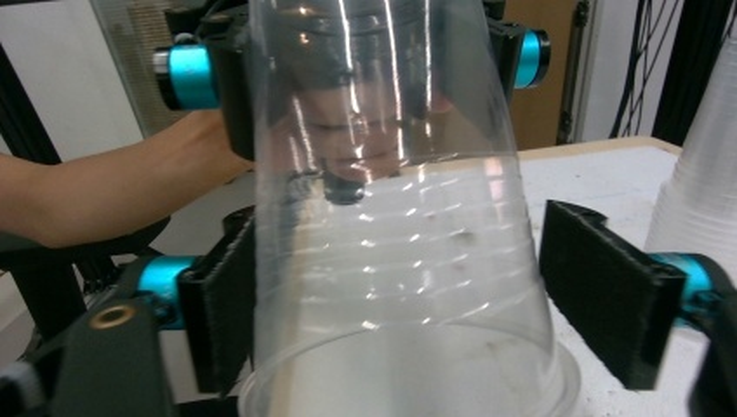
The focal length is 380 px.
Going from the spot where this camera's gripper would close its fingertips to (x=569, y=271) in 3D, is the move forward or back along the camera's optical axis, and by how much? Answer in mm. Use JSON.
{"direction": "back", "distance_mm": 26}

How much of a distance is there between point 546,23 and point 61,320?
1899 mm

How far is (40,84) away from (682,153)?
2.741 meters

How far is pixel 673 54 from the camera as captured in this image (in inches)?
46.30

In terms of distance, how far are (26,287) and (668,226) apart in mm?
616

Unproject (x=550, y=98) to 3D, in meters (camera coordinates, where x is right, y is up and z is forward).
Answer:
(0.877, 0.531, 1.812)

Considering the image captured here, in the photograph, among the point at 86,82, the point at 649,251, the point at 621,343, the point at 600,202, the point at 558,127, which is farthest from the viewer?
the point at 86,82

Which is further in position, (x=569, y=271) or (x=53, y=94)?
(x=53, y=94)

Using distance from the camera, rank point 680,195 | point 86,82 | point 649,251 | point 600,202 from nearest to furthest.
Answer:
point 680,195, point 649,251, point 600,202, point 86,82

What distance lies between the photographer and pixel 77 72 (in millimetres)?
2058

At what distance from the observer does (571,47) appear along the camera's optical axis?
1.764 metres

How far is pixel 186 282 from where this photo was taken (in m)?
0.065

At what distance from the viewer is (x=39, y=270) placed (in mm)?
420

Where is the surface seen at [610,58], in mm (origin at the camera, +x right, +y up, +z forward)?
(1107, 684, 1708)

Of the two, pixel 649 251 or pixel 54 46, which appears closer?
pixel 649 251

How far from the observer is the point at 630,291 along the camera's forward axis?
6.8cm

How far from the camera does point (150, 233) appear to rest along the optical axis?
42.8 centimetres

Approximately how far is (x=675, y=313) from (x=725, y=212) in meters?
0.215

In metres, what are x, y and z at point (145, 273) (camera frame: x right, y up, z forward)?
(-0.041, -0.012, 0.069)

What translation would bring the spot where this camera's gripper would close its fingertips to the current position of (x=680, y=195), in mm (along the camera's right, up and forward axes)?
(186, 14, 121)

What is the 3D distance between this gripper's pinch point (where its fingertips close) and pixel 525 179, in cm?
43.2

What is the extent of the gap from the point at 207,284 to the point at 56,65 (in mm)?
2668

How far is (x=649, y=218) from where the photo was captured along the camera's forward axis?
38.4cm

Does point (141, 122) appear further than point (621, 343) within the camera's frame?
Yes

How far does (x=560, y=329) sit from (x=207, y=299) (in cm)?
27.2

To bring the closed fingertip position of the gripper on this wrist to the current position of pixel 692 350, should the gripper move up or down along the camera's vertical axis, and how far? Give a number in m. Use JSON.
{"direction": "down", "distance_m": 0.085}

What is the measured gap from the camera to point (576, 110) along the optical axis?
1.896m
